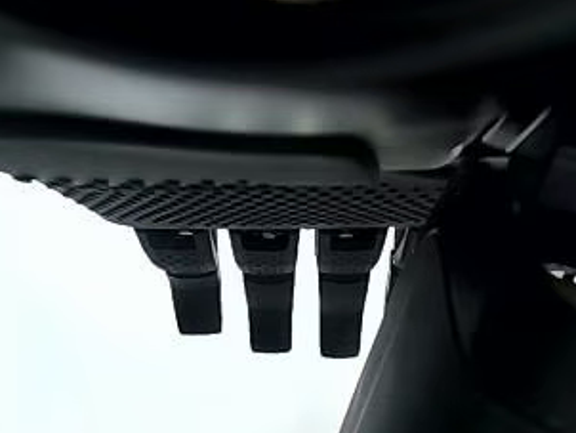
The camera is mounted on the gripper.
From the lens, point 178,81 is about 6.0 cm away.
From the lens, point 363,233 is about 10.8 cm away.
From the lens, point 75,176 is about 7.7 cm away.
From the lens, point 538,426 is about 5.8 cm away.
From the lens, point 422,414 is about 6.4 cm away.
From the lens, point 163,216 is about 9.3 cm away.
